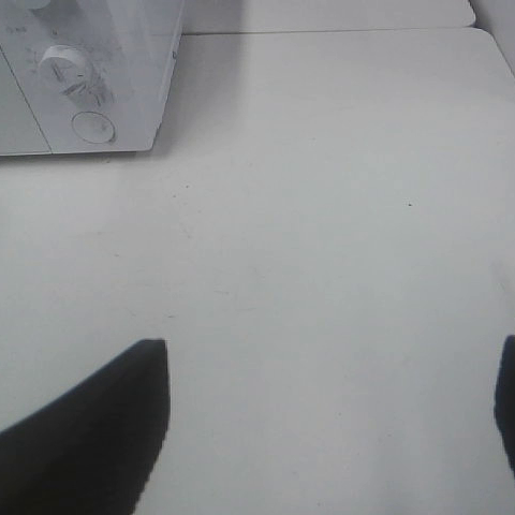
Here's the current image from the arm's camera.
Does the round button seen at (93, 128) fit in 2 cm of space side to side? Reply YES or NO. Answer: NO.
